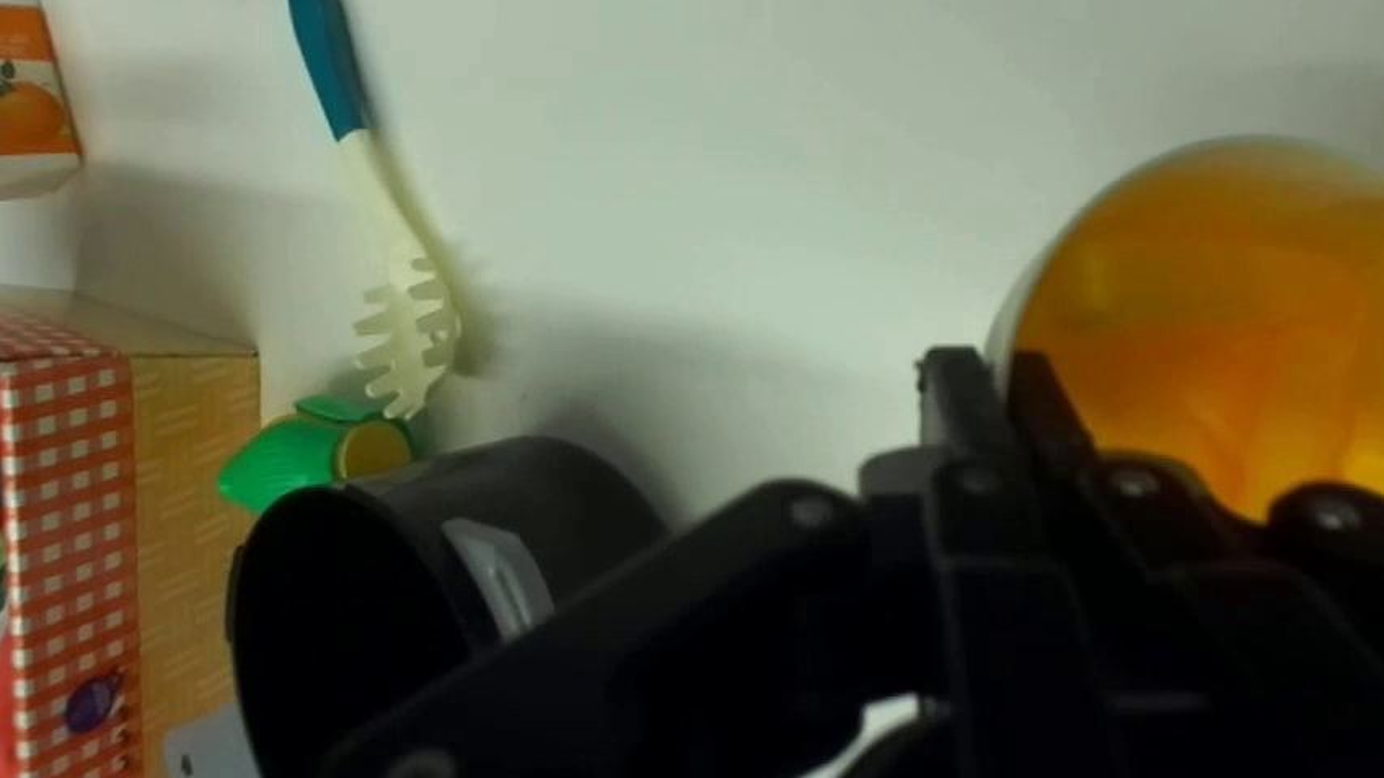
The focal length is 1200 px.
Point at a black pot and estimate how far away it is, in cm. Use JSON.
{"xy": [352, 633], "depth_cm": 35.0}
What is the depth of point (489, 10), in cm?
36.3
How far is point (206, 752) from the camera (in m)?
0.374
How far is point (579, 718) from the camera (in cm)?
9.2
